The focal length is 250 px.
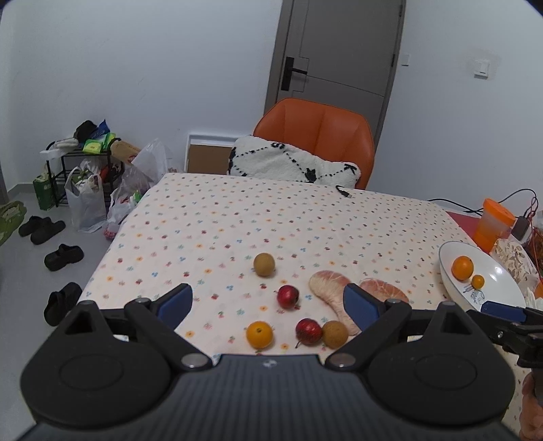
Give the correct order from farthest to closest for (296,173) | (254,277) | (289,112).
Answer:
1. (289,112)
2. (296,173)
3. (254,277)

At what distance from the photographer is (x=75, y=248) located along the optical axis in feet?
3.669

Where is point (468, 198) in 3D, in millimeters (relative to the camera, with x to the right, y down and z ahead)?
(922, -129, 904)

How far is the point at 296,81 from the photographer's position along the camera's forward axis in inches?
56.81

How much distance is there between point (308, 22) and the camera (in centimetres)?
121.2

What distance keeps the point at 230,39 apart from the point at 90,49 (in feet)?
3.321

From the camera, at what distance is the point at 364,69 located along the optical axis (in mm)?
1406

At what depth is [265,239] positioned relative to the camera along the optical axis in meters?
0.354

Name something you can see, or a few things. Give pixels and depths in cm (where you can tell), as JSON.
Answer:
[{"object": "dotted tablecloth", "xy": [272, 217], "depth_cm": 40.6}, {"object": "white plate", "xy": [502, 285]}, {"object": "orange-lidded jar", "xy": [492, 221]}, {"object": "orange chair", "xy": [316, 136], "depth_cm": 94.8}, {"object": "white cushion", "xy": [292, 165], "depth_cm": 85.6}]

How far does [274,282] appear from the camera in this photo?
0.286 m

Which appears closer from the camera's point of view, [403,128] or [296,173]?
[296,173]

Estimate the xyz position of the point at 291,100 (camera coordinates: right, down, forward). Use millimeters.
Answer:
(88, -512, 938)

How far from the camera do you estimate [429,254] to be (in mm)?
382

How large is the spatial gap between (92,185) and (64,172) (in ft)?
2.125

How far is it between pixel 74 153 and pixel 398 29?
96.60 inches

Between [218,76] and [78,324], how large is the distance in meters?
1.660

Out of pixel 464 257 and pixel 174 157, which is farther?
pixel 174 157

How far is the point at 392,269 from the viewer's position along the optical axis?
0.335 meters
